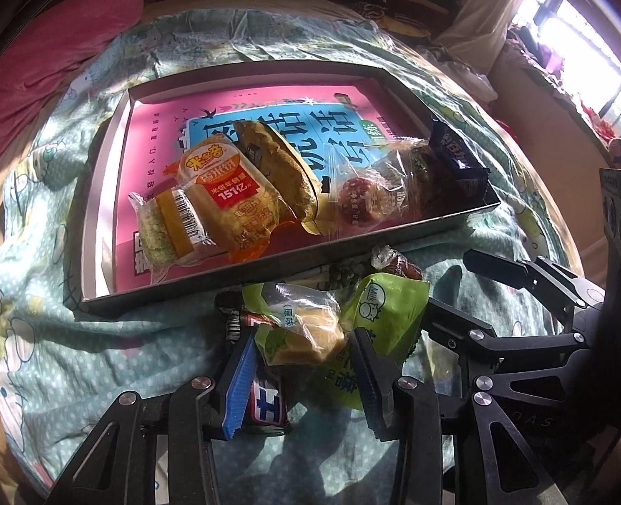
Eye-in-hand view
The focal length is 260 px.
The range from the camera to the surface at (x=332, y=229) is 14.5 cm.
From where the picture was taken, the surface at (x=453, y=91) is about 38.2 cm away.
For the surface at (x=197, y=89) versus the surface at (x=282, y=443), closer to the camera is the surface at (x=282, y=443).
